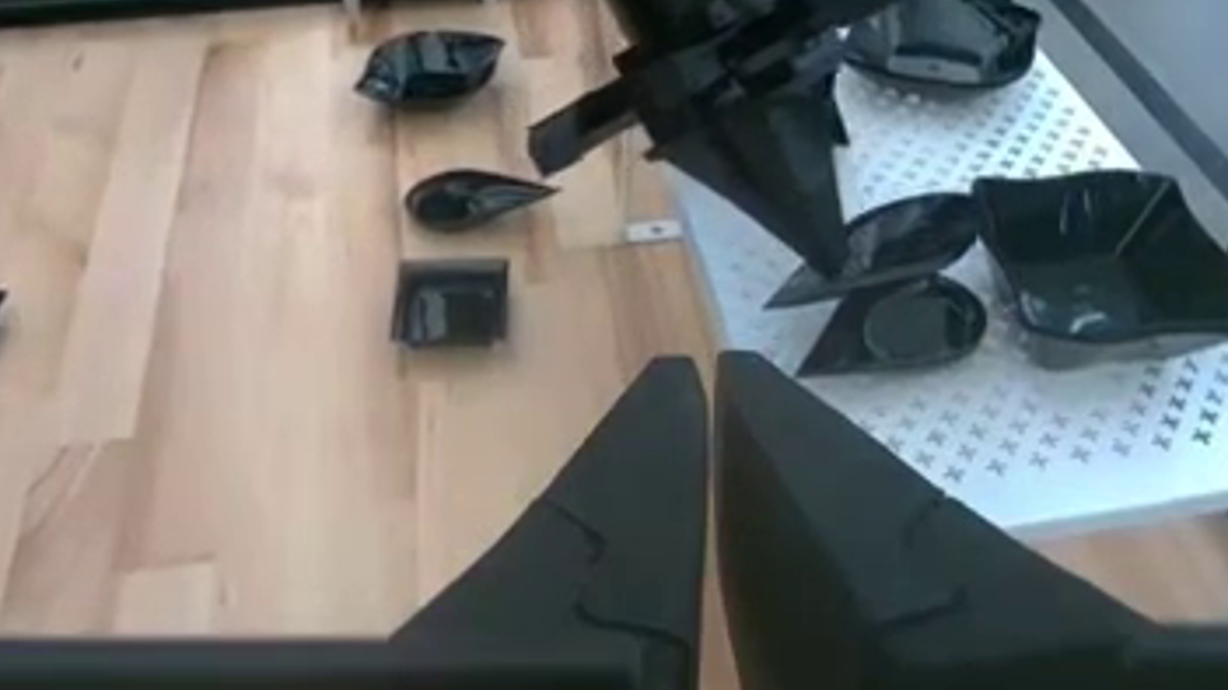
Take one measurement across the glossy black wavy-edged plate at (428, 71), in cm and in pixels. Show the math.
Physical size ~ 8.7 cm
Edge pixels: (365, 70), (495, 70)
Size in pixels = 495 - 365 = 130 px
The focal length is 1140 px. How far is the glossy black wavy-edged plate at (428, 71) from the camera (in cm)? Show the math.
Depth = focal length * physical size / size in pixels = 1140 * 8.7 / 130 = 76.3 cm
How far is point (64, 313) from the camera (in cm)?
63.4
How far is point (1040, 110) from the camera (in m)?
0.55
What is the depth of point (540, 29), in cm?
86.2
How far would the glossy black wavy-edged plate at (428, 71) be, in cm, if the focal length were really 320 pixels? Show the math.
Depth = focal length * physical size / size in pixels = 320 * 8.7 / 130 = 21.4 cm
